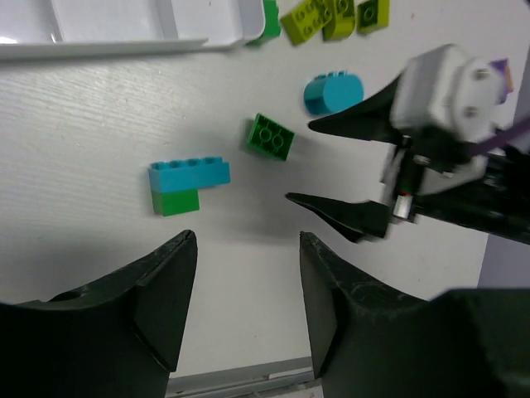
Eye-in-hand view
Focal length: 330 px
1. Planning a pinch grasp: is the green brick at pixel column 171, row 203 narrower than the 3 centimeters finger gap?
yes
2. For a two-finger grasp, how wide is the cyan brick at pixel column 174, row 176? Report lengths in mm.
24 millimeters
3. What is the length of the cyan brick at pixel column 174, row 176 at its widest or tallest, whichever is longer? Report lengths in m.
0.069 meters
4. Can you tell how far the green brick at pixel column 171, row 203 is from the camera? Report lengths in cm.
26.8 centimeters
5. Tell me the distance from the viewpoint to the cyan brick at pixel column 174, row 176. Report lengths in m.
0.265 meters
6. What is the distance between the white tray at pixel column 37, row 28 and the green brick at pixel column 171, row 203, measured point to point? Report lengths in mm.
155 millimeters
